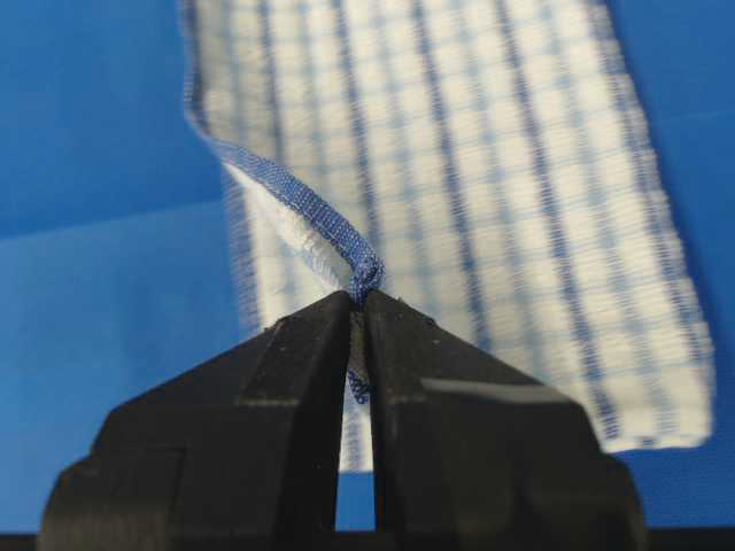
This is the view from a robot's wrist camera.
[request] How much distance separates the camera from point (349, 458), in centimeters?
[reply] 20.7 centimeters
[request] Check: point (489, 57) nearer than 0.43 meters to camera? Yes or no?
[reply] yes
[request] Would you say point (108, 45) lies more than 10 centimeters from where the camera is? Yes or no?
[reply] yes
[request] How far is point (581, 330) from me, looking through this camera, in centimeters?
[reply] 20.6 centimeters
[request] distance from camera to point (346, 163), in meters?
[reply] 0.237 meters
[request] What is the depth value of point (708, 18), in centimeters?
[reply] 23.0 centimeters
